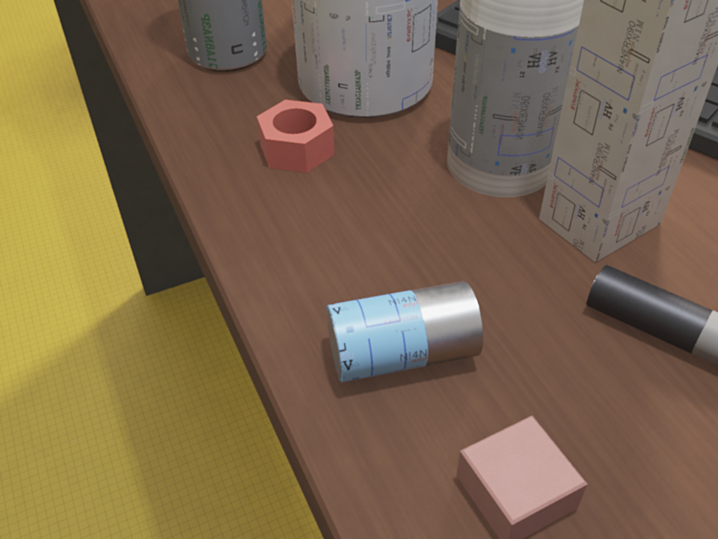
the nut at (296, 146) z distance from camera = 42.4 cm
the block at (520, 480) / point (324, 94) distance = 26.8 cm
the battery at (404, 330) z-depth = 31.8 cm
